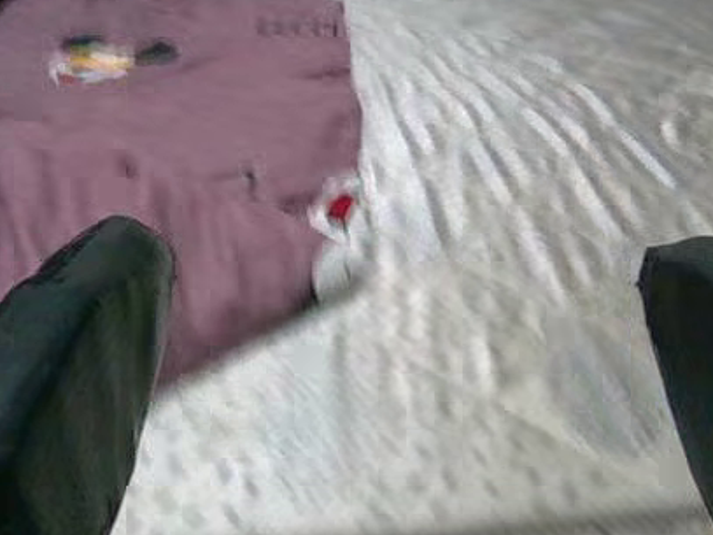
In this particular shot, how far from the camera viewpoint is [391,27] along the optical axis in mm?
934

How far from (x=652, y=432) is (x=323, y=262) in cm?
20.9

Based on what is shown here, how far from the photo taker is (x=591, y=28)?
94.9cm

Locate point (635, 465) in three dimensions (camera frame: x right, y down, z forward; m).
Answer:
(0.139, 0.099, 0.364)

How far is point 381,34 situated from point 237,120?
13.51 inches

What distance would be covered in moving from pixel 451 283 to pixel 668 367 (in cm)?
38.4

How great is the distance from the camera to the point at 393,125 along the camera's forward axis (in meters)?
0.685

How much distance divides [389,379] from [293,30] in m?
0.574

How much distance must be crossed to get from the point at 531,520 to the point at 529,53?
660mm

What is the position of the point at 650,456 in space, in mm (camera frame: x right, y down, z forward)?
(149, 95, 368)

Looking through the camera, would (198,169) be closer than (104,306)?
No

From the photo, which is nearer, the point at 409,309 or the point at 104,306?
the point at 104,306

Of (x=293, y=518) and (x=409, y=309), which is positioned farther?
(x=409, y=309)

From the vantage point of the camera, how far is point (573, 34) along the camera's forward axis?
0.932 meters

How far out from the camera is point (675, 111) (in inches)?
28.72

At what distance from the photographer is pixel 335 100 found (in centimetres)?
68.9

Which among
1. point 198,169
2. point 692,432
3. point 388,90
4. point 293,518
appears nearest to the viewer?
point 692,432

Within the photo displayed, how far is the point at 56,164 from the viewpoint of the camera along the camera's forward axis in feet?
1.485

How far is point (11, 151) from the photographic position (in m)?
0.443

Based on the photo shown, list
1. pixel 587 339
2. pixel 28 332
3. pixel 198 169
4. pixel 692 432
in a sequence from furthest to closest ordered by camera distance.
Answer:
pixel 198 169
pixel 587 339
pixel 692 432
pixel 28 332

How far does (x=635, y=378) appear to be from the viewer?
413mm

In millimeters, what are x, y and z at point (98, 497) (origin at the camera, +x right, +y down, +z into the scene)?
(-27, 24, 76)

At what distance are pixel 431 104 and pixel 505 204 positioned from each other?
0.667 ft
